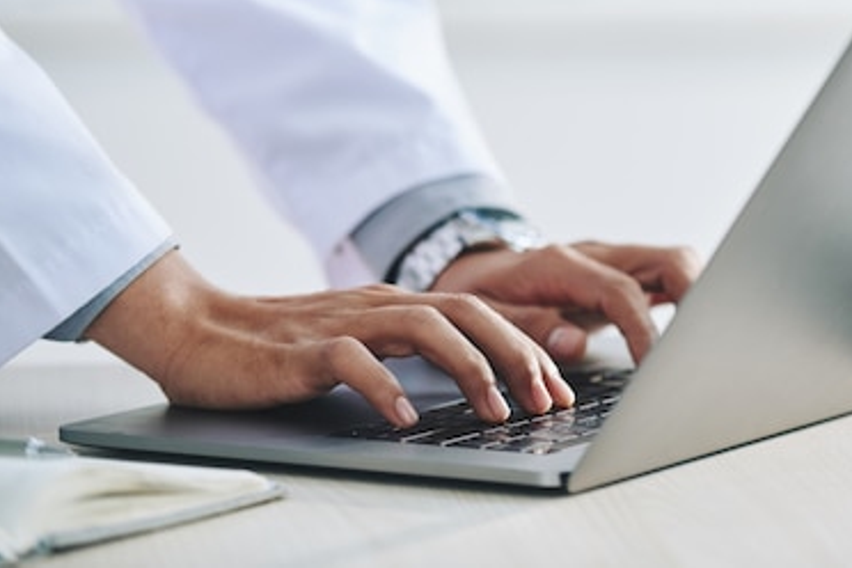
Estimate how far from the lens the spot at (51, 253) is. around 88.0 cm
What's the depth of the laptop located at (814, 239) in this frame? around 80.1 cm
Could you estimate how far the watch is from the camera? around 108.8 cm
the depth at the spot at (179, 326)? around 88.5 cm
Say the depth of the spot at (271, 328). around 88.2 cm
